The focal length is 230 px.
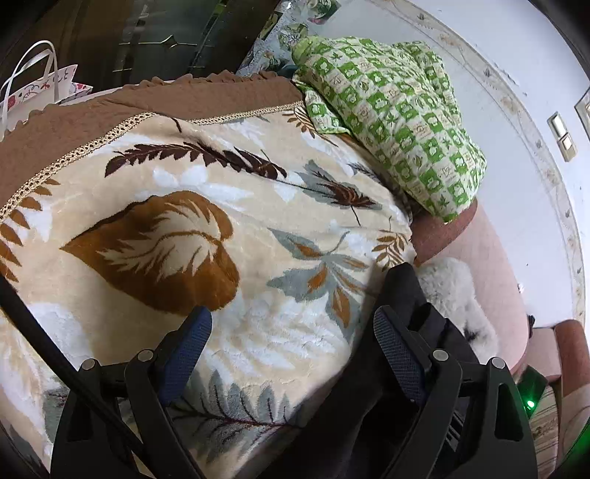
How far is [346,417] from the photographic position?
13.8cm

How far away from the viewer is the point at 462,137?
345 mm

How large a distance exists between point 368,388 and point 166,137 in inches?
12.90

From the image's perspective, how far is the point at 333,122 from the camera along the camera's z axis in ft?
1.42

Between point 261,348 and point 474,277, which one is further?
point 474,277

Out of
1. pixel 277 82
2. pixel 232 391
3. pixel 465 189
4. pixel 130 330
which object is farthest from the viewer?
pixel 277 82

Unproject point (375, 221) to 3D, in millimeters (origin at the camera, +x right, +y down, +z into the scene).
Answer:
(149, -46, 394)

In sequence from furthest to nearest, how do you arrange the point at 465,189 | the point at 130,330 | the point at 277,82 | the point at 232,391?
the point at 277,82, the point at 465,189, the point at 232,391, the point at 130,330

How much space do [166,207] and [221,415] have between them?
16.3 cm

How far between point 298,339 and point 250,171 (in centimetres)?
20.9

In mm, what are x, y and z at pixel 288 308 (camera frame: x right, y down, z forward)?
(-5, 58, 204)

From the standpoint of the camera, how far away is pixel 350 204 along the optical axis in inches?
14.60

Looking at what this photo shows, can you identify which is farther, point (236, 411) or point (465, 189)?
point (465, 189)

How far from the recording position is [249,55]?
21.69 inches

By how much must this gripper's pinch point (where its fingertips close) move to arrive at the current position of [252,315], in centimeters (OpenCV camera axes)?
(-3.3, 2.2, 4.8)

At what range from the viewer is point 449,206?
14.15 inches

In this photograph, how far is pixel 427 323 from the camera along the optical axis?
0.735 ft

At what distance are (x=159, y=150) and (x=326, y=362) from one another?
273 mm

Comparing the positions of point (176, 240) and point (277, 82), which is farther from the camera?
point (277, 82)

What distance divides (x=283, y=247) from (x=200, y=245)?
0.10 metres

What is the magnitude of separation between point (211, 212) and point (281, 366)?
143 mm

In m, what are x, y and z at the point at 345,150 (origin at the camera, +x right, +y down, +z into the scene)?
(0.111, -0.204, 0.445)

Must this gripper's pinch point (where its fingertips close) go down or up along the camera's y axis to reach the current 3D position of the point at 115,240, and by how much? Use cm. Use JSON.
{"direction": "up", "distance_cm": 4.0}

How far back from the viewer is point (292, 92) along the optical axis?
16.81 inches

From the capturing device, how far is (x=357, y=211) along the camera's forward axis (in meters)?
0.38

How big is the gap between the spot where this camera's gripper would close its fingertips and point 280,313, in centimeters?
7.1

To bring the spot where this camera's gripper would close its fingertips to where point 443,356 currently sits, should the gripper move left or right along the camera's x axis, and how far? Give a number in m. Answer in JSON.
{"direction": "right", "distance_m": 0.057}
